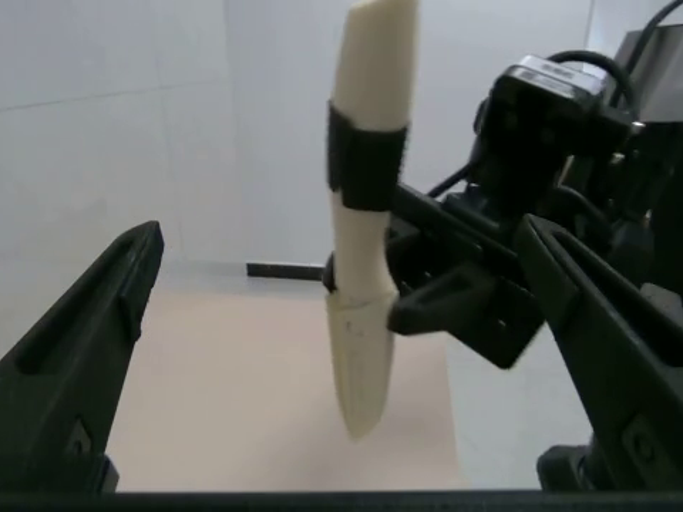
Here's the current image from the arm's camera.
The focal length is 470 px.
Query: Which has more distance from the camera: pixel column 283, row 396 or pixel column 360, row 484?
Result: pixel column 283, row 396
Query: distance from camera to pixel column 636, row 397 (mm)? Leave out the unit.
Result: 87
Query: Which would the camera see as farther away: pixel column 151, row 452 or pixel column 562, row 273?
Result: pixel column 151, row 452
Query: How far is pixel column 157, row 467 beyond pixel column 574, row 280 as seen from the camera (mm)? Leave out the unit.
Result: 414
